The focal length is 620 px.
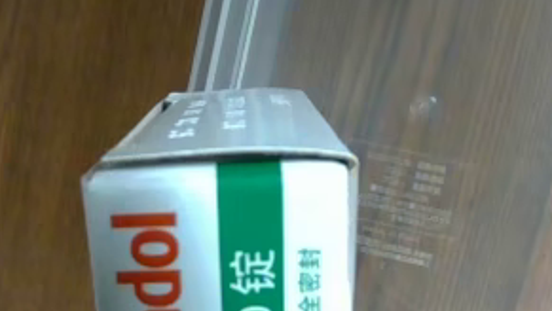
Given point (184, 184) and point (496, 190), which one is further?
point (496, 190)

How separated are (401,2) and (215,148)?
7.69 inches

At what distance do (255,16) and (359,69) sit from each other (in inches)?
1.77

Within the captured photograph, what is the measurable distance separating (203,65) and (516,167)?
0.126m

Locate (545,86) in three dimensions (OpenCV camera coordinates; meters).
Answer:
(0.100, -0.025, 0.235)

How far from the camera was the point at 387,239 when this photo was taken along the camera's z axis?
0.241 meters

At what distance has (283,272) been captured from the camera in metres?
0.056

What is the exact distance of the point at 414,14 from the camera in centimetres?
23.8

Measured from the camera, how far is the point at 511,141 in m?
0.236

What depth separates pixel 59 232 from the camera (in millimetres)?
251

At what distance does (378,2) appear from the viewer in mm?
238

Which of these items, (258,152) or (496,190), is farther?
(496,190)

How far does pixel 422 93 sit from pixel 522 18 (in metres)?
0.045

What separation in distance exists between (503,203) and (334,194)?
0.655 ft

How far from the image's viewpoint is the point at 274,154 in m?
0.057

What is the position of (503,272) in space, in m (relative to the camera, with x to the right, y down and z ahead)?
(0.087, 0.045, 0.238)

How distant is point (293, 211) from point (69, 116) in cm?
21.3

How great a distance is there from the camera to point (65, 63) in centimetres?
24.8

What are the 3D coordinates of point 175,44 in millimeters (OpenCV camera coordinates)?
(-40, -43, 245)

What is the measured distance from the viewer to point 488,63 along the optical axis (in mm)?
236

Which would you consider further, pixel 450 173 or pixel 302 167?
pixel 450 173
